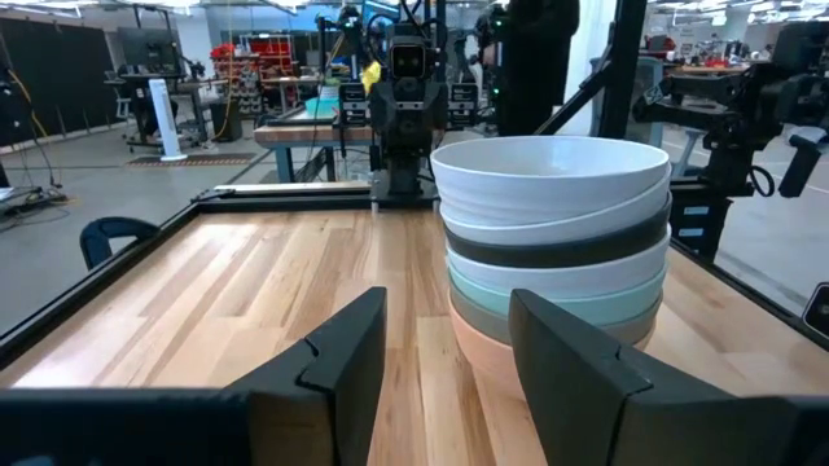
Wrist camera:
Query: Distance from the end of the fingers to the pale mint green bowl seen at (605, 310), please.
(1) 61.8 cm (2) 32.3 cm (3) 8.8 cm (4) 16.9 cm
Result: 4
Query: Robot: what's my move to the white bowl seen at (525, 180) in my own frame, on all axes?
(1) 4.6 cm right / 0.8 cm up / 12.0 cm forward (2) 4.6 cm left / 0.8 cm up / 12.0 cm forward
Result: 1
